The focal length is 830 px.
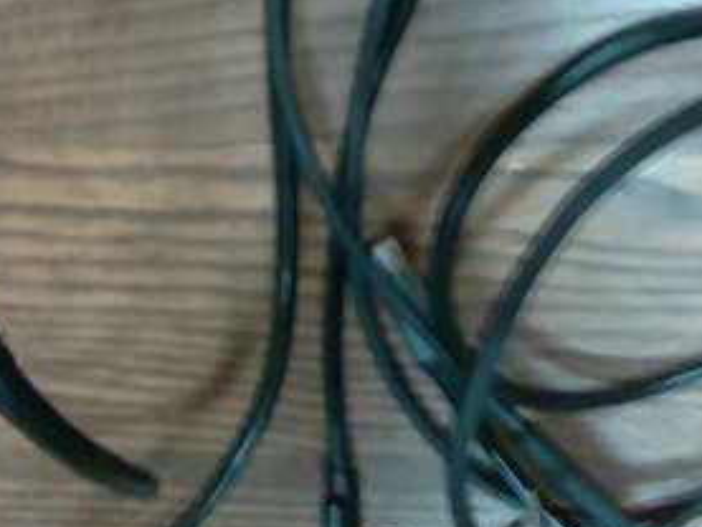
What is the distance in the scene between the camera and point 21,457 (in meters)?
0.212

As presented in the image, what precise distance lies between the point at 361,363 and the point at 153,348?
0.049 m

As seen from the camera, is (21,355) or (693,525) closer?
(693,525)

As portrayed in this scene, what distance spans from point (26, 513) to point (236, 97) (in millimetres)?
116

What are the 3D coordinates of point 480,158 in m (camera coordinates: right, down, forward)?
(0.029, -0.023, 0.181)

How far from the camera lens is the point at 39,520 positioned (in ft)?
0.704

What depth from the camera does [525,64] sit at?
0.176m

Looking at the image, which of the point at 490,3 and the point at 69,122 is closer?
the point at 490,3

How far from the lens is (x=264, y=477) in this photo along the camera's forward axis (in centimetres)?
20.2

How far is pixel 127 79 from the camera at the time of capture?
19.2 centimetres

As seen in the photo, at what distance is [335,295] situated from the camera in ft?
0.630

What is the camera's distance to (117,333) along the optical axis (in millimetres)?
203

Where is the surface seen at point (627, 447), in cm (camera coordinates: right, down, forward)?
(6.5, 4.3, 18.6)

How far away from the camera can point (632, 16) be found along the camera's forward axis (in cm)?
17.1

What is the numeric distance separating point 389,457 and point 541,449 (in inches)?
1.43

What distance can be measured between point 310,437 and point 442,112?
0.082 m

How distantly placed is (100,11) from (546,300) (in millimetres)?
118

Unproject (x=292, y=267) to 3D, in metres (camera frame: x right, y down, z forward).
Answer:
(-0.013, 0.001, 0.192)

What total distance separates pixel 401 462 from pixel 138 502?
0.218 feet

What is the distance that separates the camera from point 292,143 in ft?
0.615
